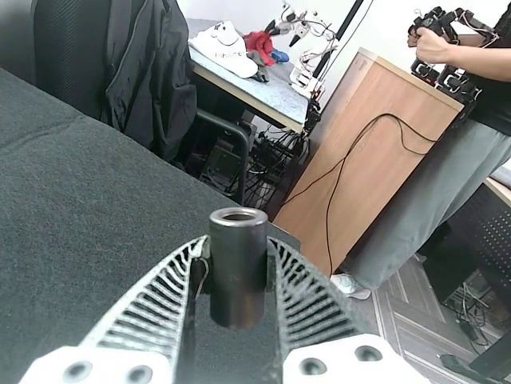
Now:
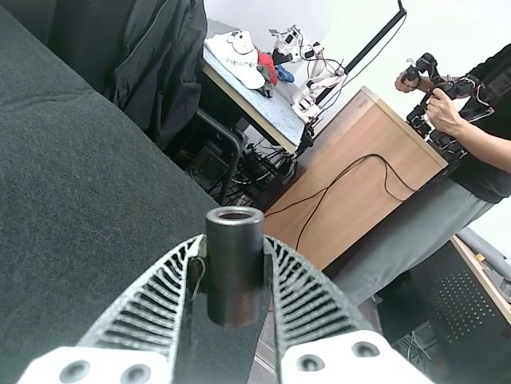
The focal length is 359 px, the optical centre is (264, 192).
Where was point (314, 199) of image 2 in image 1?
[334, 172]
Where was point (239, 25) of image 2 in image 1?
[222, 17]
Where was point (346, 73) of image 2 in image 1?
[338, 38]
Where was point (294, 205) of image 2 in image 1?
[315, 183]
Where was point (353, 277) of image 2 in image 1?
[390, 241]
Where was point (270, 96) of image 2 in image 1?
[266, 80]
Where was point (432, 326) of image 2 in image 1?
[482, 273]
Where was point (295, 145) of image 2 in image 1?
[301, 123]
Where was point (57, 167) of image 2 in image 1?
[60, 197]
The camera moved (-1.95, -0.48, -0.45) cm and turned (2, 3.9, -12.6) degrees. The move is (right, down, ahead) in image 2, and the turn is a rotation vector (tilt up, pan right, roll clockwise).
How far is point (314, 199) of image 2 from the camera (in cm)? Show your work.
Same point in image 1: (334, 172)
Lens distortion: small
Without the rotation = (334, 172) rotated by (-2, -3.9, 12.6) degrees = (310, 198)
Parallax in x = 310 − 314 = -4 px, too small to triangulate
Depth ≈ 153.7 cm
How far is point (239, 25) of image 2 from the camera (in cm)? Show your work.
Same point in image 1: (222, 17)
Lens distortion: small
Without the rotation = (222, 17) rotated by (-2, -3.9, 12.6) degrees = (236, 24)
Parallax in x = 236 − 239 = -3 px, too small to triangulate
Depth ≈ 189.3 cm
